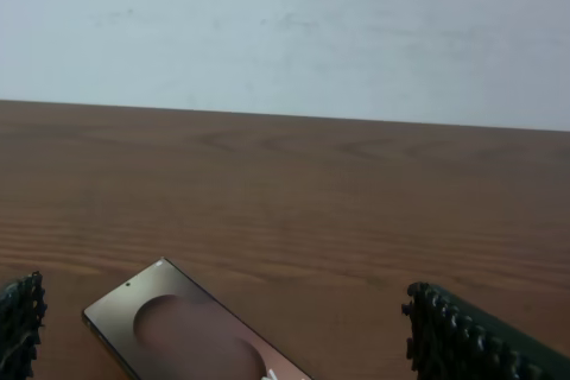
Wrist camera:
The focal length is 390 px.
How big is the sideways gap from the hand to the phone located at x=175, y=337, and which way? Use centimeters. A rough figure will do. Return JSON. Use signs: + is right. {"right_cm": -4}
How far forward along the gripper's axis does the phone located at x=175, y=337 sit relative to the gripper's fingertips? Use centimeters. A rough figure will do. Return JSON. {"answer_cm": 11}
